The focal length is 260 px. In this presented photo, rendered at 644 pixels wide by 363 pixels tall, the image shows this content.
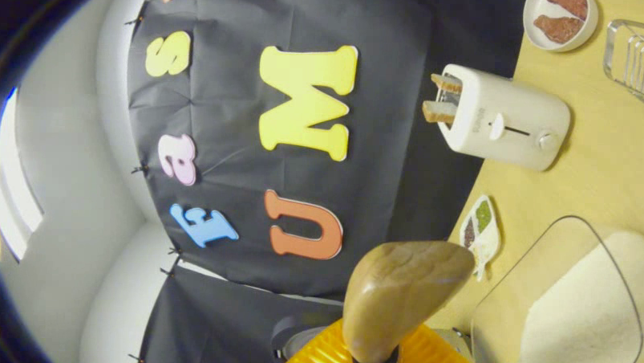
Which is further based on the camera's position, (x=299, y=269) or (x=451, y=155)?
(x=299, y=269)

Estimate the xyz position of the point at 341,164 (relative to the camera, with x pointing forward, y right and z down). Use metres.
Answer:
(0.754, 0.055, -0.057)

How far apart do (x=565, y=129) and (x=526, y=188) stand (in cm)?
17.9

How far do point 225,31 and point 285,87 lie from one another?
0.324m

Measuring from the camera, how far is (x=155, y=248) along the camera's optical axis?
1.321 m

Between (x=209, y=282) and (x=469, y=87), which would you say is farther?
(x=209, y=282)

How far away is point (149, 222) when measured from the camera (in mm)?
1344

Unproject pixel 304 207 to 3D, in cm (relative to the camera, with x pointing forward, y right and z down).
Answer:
(86.4, -6.0, 9.8)

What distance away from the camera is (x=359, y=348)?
76mm

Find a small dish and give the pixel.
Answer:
(481, 227)

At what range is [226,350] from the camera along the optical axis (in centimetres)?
85.7

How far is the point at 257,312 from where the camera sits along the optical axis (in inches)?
39.41

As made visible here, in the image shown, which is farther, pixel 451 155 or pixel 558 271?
pixel 451 155

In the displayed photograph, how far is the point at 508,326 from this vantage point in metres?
0.284

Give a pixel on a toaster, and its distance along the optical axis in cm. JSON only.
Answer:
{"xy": [507, 119], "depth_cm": 25.5}

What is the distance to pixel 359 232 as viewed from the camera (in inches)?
32.94

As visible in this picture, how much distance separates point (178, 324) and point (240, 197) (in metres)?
0.817

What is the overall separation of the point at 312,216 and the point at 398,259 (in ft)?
2.643

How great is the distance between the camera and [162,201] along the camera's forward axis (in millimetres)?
1102
